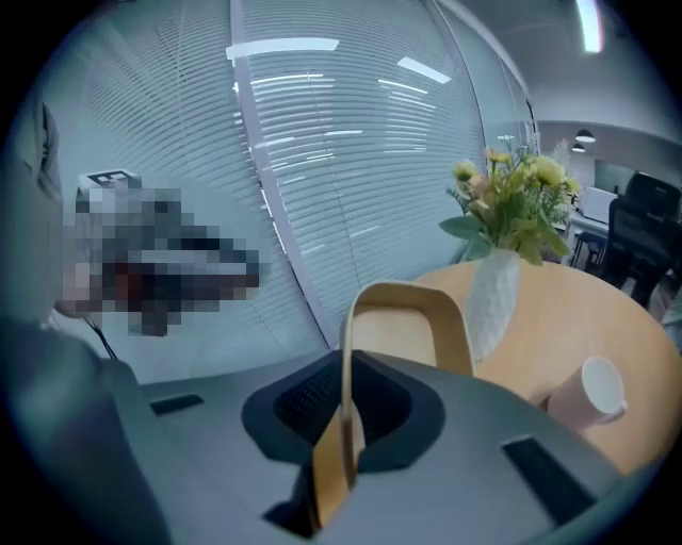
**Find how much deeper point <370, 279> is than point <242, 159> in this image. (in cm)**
29.3 cm

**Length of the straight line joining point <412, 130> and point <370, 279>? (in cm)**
56.7 cm

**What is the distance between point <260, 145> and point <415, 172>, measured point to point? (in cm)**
49.8 cm

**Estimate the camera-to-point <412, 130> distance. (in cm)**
43.1 cm

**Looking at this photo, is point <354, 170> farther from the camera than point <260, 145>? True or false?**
true

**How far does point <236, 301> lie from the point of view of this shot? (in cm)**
41.5 cm

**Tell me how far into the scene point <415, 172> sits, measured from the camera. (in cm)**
49.9 cm

